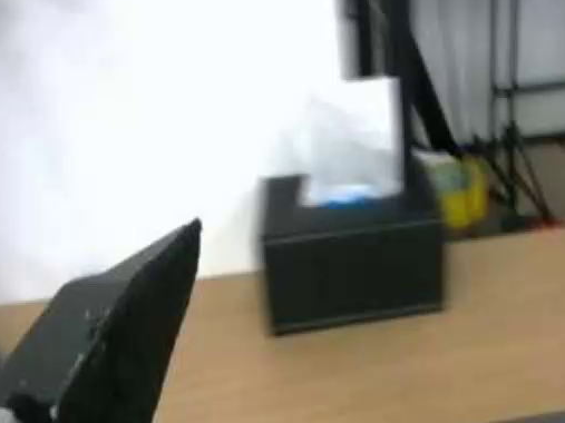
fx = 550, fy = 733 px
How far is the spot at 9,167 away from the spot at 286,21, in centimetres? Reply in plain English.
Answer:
About 35.6 centimetres.
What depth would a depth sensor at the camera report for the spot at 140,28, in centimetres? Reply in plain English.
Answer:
Somewhere near 63.5 centimetres.
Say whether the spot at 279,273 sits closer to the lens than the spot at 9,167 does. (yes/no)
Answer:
Yes.
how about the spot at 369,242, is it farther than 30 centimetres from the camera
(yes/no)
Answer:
Yes.
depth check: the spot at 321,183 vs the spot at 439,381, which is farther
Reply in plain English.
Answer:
It would be the spot at 321,183.
